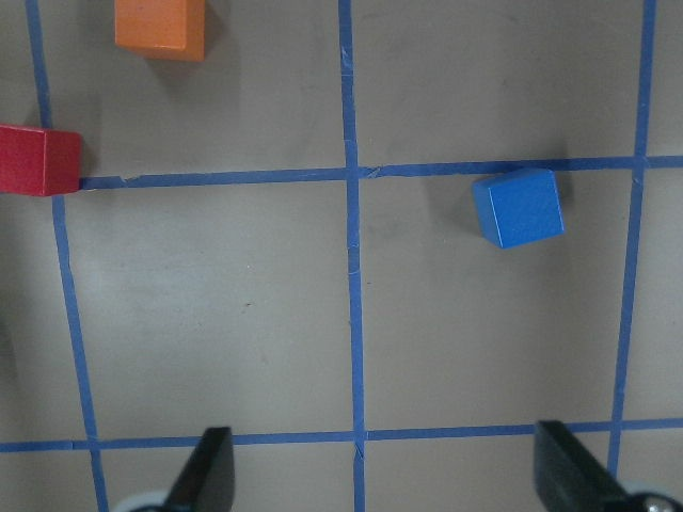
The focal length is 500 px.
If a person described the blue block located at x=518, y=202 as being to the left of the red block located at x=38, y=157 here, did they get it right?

no

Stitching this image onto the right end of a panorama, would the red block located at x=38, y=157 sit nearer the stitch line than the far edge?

yes

